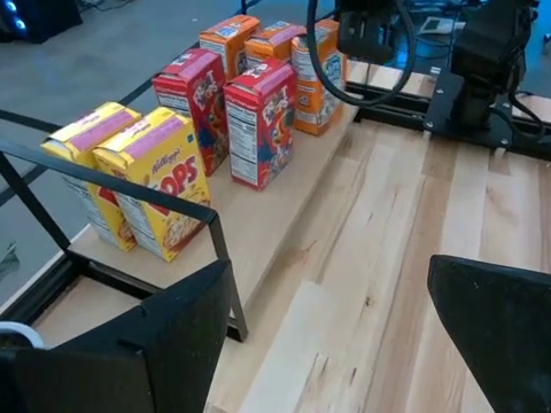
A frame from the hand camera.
**What distance separates the spot at (x=16, y=374) from the spot at (x=504, y=171) (millimetres)? Just the number.**
607

**What's the depth of the spot at (x=131, y=334) in this frame (millimetres)? Just the number.**
64

**How far is the spot at (x=16, y=374) from me, looking through this camera (millimetres)? Just the number.**
37

**Determine the additional camera distance of the spot at (x=100, y=86) over the spot at (x=504, y=171). (in millimetres) Just the number.**
1827

